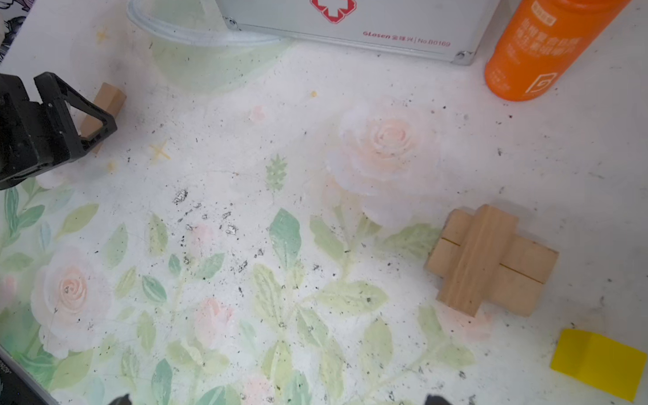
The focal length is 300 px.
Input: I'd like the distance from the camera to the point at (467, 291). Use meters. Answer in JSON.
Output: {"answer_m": 0.228}
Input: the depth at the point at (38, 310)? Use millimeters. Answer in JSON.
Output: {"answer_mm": 283}
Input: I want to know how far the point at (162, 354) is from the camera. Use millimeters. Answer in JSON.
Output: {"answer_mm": 259}
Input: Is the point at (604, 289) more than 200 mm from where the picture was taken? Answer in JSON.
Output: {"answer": true}
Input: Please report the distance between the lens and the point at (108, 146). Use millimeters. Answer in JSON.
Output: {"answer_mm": 328}
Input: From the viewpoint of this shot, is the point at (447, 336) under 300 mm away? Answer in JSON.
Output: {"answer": true}
